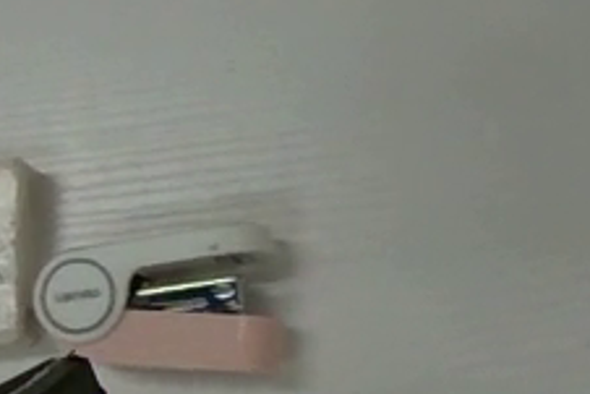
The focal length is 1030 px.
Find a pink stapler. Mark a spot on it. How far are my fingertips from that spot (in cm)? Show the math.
Where the fingertips would meet: at (393, 385), depth: about 14.9 cm
Pink stapler: at (155, 303), depth: about 28.3 cm
Forward = object depth - fingertip depth = 28.3 - 14.9 = 13.4 cm
Right of the fingertips: about -6.5 cm
Down from the fingertips: about -0.3 cm
Total distance = sqrt(forward^2 + right^2 + down^2) = sqrt(13.4^2 + (-6.5)^2 + (-0.3)^2) = 14.9 cm
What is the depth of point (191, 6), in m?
0.318
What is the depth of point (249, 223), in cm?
28.5
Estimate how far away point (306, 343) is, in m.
0.298
